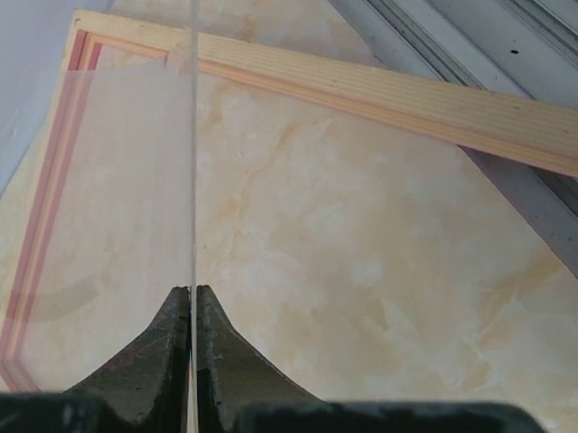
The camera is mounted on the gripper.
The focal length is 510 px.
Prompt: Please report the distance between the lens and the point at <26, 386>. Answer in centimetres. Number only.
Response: 41.2

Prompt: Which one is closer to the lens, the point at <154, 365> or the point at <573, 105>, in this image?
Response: point at <154, 365>

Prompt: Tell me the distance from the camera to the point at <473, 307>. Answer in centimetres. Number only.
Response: 21.6

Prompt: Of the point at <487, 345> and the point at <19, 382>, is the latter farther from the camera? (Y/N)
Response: Y.

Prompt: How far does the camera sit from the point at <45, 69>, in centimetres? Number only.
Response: 43.6

